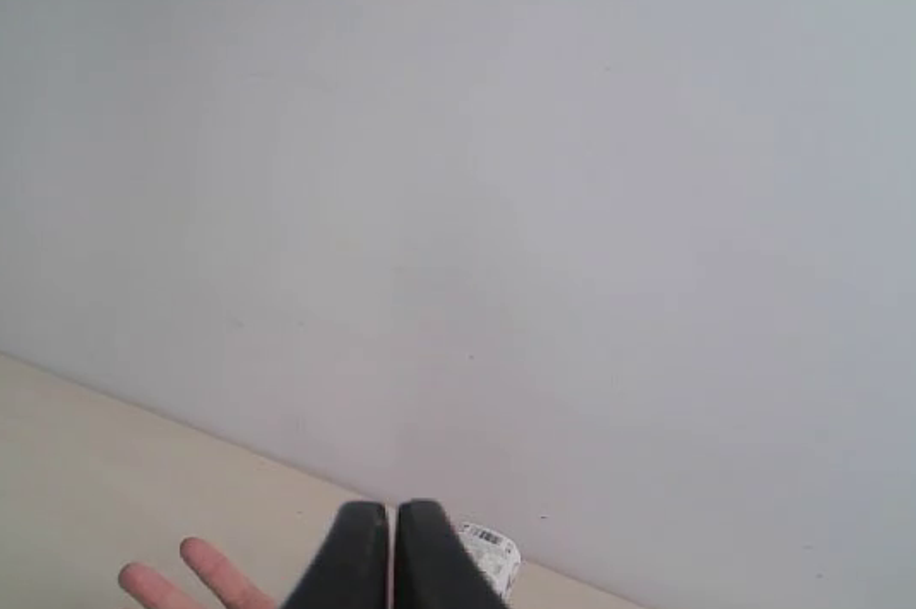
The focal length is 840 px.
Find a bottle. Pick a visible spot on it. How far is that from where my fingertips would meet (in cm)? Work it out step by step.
Where the fingertips would meet: pixel (398, 564), depth ≈ 12.0 cm
Bottle: pixel (493, 553), depth ≈ 62.5 cm
Forward = object depth - fingertip depth = 62.5 - 12.0 = 50.5 cm
Right of the fingertips ≈ 7.7 cm
Down from the fingertips ≈ 13.4 cm
Straight-line distance = √(forward² + right² + down²) = √(50.5² + 7.7² + 13.4²) = 52.8 cm
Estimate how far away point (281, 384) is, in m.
0.81
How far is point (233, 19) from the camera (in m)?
0.73
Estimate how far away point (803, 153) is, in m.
0.58
